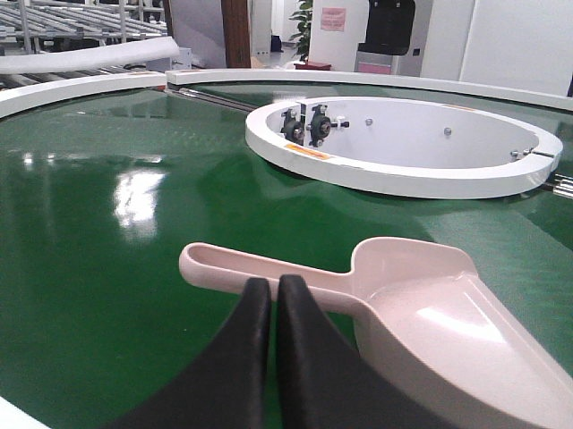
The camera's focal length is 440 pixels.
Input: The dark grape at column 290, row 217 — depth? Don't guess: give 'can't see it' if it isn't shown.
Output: can't see it
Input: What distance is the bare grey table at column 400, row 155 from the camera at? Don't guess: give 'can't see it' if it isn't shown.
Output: can't see it
